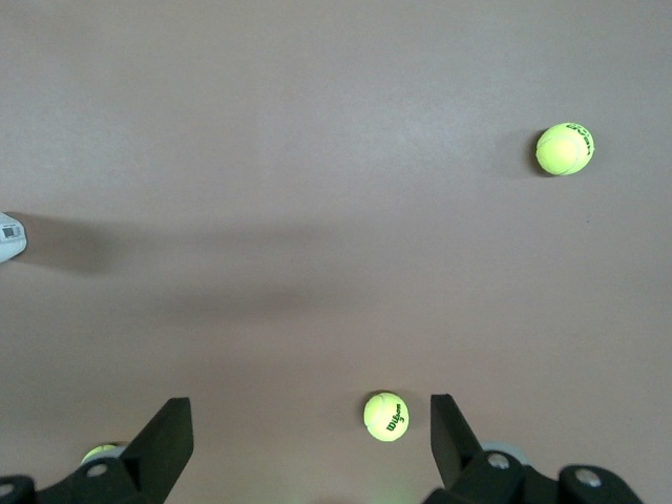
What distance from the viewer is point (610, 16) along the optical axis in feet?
1.731

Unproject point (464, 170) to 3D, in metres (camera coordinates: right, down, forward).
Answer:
(0.178, -0.117, 0.573)

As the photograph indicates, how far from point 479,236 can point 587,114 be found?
8.61 inches

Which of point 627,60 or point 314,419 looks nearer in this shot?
point 627,60

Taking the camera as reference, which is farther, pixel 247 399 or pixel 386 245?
pixel 247 399

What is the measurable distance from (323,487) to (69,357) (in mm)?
470

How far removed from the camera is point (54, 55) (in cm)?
55.3

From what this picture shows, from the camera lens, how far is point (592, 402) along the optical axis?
642 mm

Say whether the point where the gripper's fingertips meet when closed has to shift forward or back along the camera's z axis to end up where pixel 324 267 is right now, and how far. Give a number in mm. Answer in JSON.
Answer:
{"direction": "forward", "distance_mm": 443}

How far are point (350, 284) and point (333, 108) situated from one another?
25.2 cm

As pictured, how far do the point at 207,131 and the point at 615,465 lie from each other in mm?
833

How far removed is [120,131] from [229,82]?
17.3 cm

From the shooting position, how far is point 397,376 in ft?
2.101

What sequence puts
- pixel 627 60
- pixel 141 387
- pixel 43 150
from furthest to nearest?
pixel 141 387
pixel 43 150
pixel 627 60

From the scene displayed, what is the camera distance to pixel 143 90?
561mm

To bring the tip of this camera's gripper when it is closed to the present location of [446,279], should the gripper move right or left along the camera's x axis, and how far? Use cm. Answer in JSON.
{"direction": "right", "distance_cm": 17.2}

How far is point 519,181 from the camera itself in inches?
22.60

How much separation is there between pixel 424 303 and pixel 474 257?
0.100 metres

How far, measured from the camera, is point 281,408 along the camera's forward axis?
2.155 feet

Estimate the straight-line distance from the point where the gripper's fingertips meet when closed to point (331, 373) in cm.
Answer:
49.6

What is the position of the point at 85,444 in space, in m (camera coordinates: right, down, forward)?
(-0.427, 0.322, 0.678)

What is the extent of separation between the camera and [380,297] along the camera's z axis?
2.015ft

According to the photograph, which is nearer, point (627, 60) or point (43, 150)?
point (627, 60)

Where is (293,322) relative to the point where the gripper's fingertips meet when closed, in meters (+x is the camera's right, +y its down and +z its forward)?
(-0.058, 0.047, 0.462)

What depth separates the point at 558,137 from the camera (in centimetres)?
51.2

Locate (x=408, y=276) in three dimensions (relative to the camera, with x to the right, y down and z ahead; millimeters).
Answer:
(105, 34, 607)

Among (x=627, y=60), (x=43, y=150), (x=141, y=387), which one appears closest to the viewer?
(x=627, y=60)
